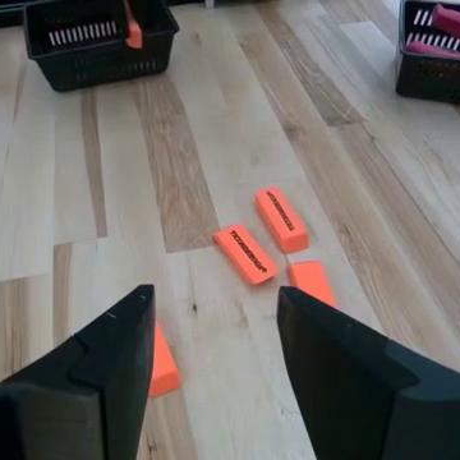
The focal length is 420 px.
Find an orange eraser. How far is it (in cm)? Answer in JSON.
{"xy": [252, 262], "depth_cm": 30.1}
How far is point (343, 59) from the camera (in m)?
0.471
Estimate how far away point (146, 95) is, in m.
0.446
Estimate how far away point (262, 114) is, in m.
0.419
